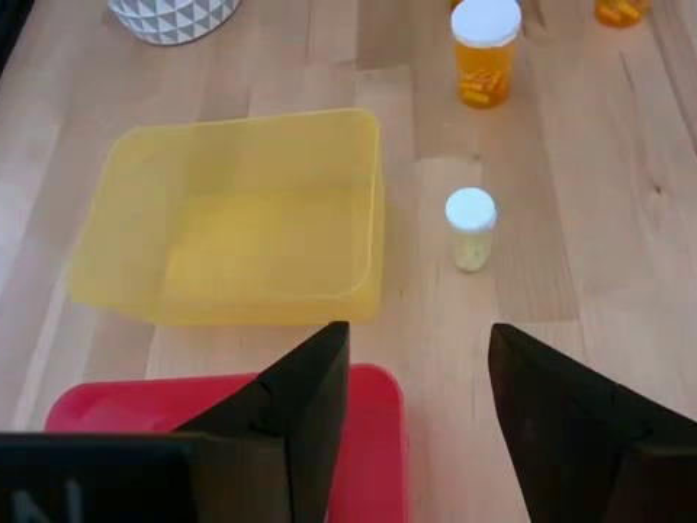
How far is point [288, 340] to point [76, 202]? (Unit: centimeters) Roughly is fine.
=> roughly 24 cm
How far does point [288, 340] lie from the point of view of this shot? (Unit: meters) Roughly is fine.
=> roughly 0.31 m
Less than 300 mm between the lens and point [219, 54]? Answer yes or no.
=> no
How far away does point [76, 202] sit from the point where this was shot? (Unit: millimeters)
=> roughly 410 mm
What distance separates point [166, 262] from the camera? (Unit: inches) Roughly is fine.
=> roughly 14 in
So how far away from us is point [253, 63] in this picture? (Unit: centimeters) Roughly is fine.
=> roughly 44 cm
